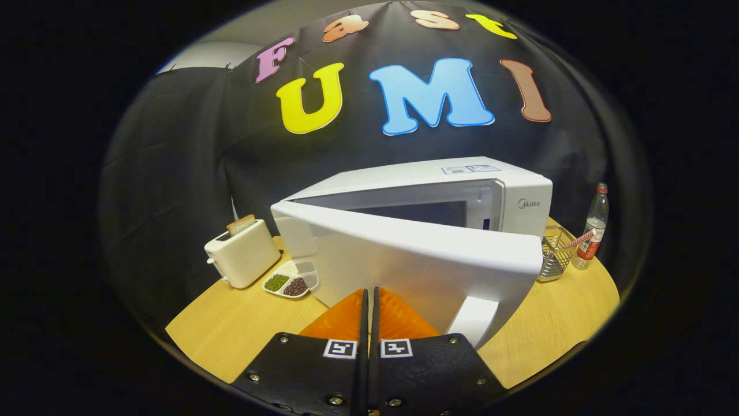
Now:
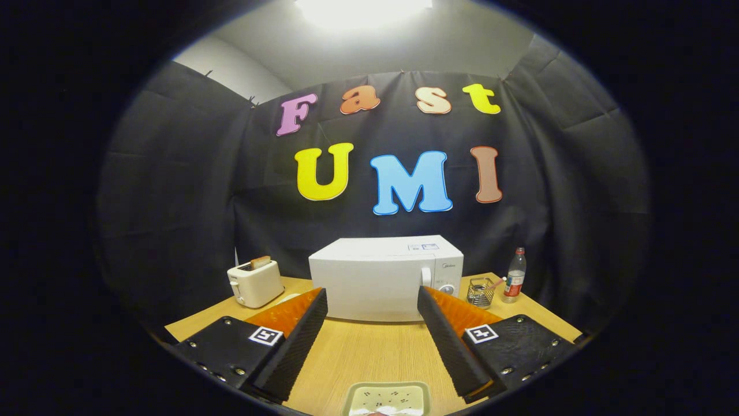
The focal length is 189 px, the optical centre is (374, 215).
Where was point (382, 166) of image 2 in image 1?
[386, 77]
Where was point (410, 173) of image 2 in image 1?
[426, 81]
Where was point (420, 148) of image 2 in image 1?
[433, 56]
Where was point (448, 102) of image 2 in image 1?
[454, 22]
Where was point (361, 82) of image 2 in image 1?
[342, 15]
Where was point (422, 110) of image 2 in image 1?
[425, 25]
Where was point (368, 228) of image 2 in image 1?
[379, 155]
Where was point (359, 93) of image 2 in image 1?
[342, 22]
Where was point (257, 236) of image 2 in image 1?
[253, 193]
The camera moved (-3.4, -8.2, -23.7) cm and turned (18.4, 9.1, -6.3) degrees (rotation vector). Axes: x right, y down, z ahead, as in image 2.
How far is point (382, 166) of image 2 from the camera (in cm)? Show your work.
Same point in image 1: (386, 77)
Lens distortion: too large to triangulate
Depth ≈ 83.0 cm
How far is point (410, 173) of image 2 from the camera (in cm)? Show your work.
Same point in image 1: (426, 81)
Lens distortion: too large to triangulate
Depth ≈ 80.8 cm
